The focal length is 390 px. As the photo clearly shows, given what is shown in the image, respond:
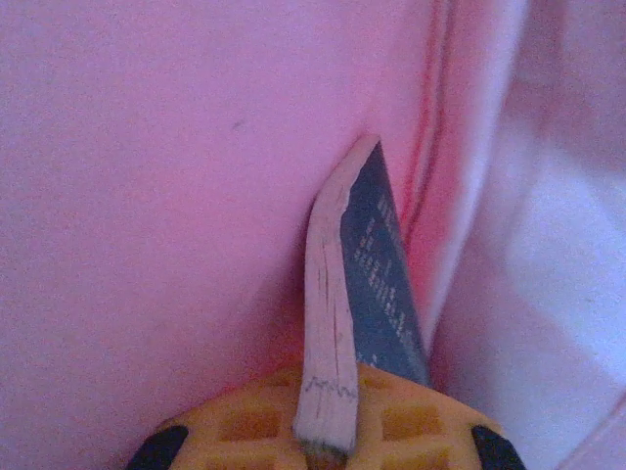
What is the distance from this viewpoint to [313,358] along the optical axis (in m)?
0.06

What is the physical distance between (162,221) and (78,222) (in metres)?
0.01

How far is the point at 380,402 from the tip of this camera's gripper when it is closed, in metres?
0.03

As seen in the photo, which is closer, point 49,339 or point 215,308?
point 49,339

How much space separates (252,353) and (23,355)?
4.4 cm

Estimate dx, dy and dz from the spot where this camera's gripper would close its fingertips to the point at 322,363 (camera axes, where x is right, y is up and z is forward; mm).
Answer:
(1, 15, -30)

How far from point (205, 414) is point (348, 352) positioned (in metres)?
0.03

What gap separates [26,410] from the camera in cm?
4.7

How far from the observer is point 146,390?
2.41 inches

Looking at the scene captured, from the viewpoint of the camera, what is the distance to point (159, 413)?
6.4 cm

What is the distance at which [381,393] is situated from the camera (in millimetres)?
74

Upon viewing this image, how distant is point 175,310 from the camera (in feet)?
0.20

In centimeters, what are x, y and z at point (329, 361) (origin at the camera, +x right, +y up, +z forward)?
(0.3, -2.0, 6.3)

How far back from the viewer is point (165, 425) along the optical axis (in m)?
0.06

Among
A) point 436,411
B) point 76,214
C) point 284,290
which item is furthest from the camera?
point 284,290

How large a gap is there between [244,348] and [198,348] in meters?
0.01

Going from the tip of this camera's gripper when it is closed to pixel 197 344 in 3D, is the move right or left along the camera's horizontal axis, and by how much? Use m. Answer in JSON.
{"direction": "left", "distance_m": 0.021}

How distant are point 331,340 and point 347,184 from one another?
0.125 feet

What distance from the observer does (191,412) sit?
0.221 feet

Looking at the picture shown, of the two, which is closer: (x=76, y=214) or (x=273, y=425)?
(x=76, y=214)

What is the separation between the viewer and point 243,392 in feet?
0.25

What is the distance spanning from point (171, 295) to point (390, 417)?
4.4 cm

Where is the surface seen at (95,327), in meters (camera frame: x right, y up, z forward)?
(-0.029, -0.012, 0.052)

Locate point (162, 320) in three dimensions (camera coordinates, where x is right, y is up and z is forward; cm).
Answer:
(-2.4, -1.3, 6.1)

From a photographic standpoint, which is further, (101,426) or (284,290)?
(284,290)

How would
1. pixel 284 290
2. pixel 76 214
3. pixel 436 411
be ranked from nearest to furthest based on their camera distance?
pixel 76 214 → pixel 436 411 → pixel 284 290
